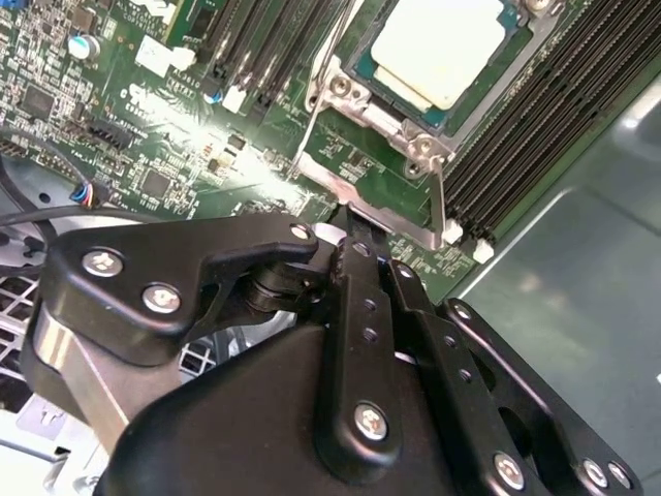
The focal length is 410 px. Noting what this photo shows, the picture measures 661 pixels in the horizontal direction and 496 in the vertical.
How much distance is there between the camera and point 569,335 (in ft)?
0.51

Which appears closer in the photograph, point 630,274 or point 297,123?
point 630,274

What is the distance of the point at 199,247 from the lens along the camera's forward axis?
0.284ft

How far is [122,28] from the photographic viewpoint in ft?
0.54

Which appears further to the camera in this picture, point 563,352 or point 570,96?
point 570,96

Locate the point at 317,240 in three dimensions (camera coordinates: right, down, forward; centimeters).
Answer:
(-0.3, -0.2, 12.4)

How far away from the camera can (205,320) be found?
9.5 cm

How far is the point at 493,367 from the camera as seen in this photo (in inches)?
4.13

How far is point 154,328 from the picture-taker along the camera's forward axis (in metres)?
0.06

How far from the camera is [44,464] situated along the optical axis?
172 mm

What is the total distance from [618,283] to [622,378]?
3.6 centimetres

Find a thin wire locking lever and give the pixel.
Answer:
[315, 115]

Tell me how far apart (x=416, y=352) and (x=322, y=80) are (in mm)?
125

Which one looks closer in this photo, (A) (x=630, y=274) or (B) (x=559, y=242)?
(A) (x=630, y=274)

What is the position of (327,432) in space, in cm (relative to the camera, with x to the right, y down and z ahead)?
(0.0, 2.7, 5.9)

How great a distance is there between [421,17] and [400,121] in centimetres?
4.1

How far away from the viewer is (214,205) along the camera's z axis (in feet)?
0.67

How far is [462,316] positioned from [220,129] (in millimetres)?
132

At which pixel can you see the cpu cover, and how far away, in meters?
(355, 94), 0.174 meters
